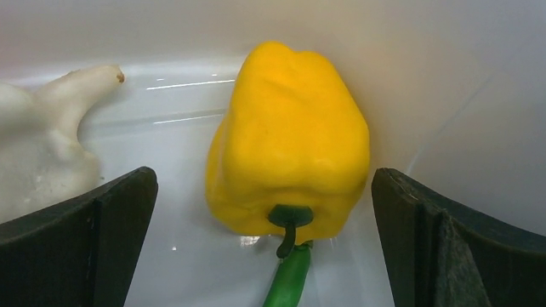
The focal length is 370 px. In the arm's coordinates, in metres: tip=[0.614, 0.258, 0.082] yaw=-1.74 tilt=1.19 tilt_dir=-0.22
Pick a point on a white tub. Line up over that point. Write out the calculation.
White tub: pixel (469, 25)
Where the gripper would land: (263, 175)
Gap right in the picture: about 0.059 m
Gap up in the picture: about 0.037 m
Picture right, in the arm's axes = (cos(yaw), sin(yaw)) = (cos(-1.74), sin(-1.74)) = (-0.168, -0.986)
Picture up, in the arm's axes = (-sin(yaw), cos(yaw)) = (0.986, -0.168)
Move = gap right * picture right + gap up * picture up = 0.059 * (-0.168, -0.986) + 0.037 * (0.986, -0.168) = (0.027, -0.064) m
New position = tip + move = (0.614, 0.258) + (0.027, -0.064) = (0.641, 0.194) m
Distance to move = sqrt(0.027^2 + (-0.064)^2) = 0.069 m
Lined up already (within 0.02 m)? 0.069 >= 0.02, so no
